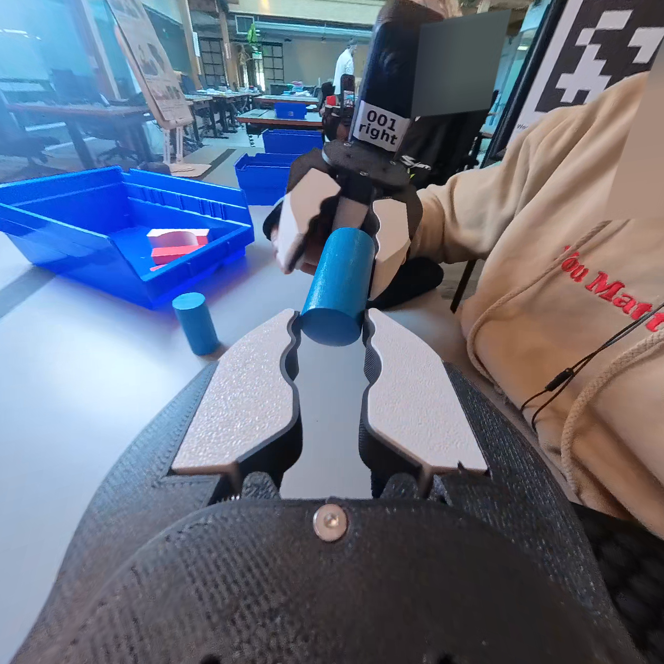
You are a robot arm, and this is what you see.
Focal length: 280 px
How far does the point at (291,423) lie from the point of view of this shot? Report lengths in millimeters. 72
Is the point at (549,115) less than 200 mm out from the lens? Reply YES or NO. NO
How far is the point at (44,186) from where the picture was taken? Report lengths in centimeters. 42.3
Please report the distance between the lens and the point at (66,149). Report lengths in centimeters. 313.4
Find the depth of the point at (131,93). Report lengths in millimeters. 3821
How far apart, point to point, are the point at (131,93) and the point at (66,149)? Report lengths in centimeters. 141.6
